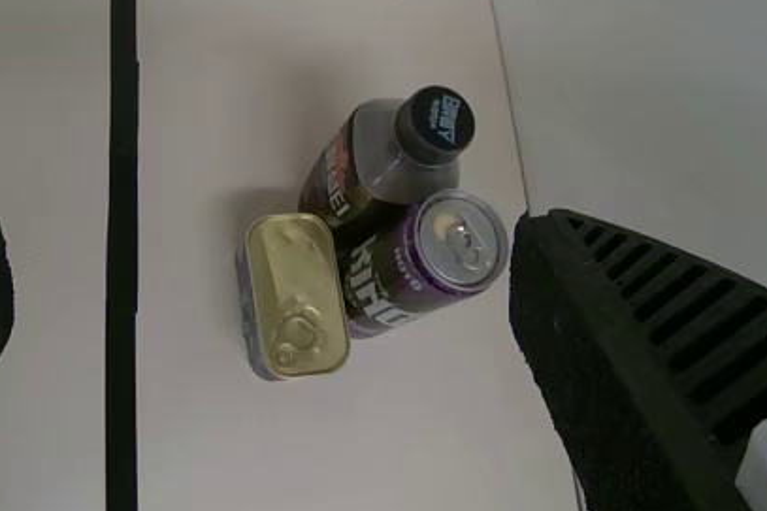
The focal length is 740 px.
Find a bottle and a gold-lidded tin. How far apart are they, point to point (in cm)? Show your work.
Bottle: at (394, 153), depth: about 40.4 cm
Gold-lidded tin: at (289, 289), depth: about 45.1 cm
Gap in the image plane: about 10.0 cm
Depth gap = 45.1 - 40.4 = 4.7 cm
Total distance = sqrt(gap in the image plane^2 + depth gap^2) = sqrt(10.0^2 + 4.7^2) = 11.0 cm
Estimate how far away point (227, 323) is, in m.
0.481
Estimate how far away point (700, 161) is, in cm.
43.3
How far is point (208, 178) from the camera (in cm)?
51.2
